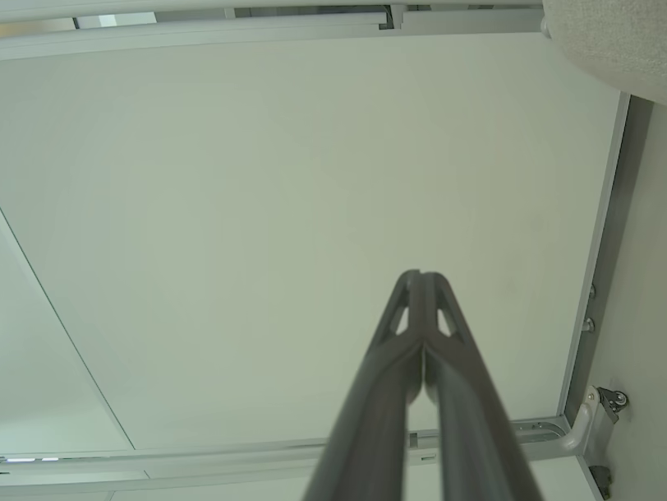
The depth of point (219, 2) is 66.5 centimeters.
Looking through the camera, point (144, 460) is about 115.6 centimeters away.
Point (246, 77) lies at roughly 71.6 centimeters from the camera.
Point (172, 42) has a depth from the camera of 70.2 centimeters.
